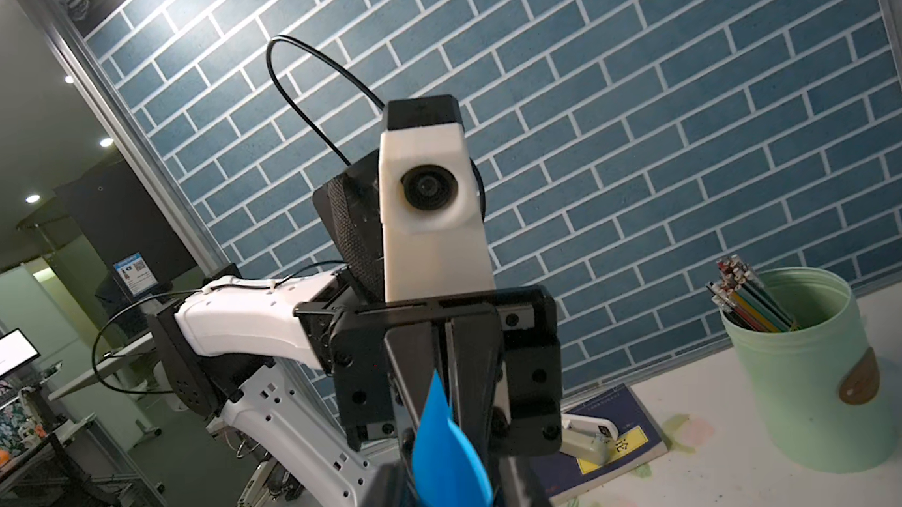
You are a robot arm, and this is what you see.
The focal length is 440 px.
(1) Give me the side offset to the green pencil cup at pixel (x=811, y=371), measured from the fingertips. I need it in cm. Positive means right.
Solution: 32.7
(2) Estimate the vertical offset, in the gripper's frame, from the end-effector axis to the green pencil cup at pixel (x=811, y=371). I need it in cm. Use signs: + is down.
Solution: 19.4
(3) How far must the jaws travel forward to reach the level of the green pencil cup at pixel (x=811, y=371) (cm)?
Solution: 23.8
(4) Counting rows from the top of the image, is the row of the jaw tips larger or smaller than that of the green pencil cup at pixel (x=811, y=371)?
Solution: larger
